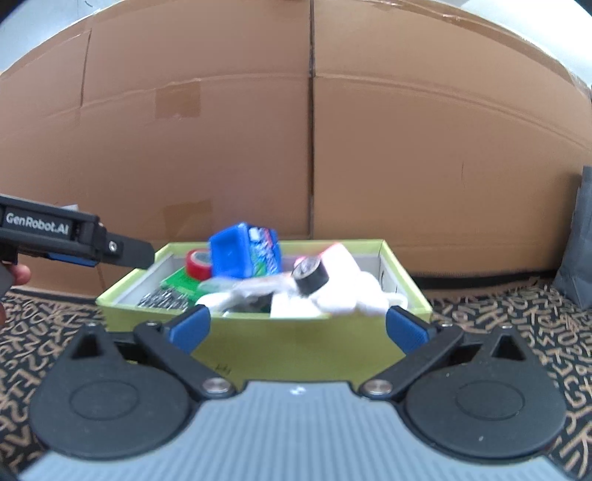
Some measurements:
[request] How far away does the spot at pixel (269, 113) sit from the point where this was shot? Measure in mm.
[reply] about 316 millimetres
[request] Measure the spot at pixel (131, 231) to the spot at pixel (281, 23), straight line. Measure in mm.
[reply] about 353 millimetres
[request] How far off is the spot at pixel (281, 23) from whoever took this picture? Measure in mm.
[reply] about 276 millimetres
